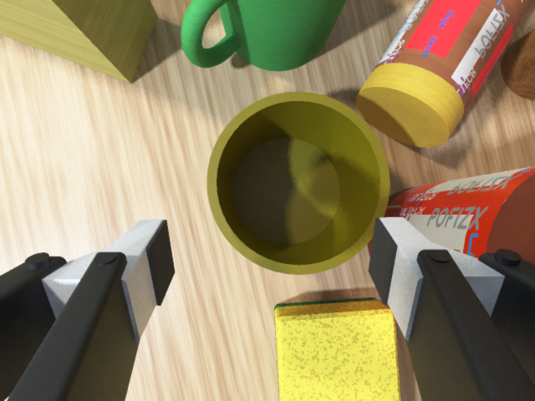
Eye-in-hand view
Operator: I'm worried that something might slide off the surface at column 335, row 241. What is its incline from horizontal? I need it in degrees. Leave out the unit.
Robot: 86
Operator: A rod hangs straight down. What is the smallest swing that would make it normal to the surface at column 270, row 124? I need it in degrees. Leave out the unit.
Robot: 86
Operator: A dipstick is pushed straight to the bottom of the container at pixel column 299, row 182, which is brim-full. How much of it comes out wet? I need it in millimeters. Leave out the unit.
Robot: 57
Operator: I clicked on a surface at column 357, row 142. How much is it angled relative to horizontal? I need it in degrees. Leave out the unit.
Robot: 88
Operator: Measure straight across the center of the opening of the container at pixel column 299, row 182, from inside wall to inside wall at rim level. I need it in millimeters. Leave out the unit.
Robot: 75
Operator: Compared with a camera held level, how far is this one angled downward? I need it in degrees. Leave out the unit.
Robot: 87
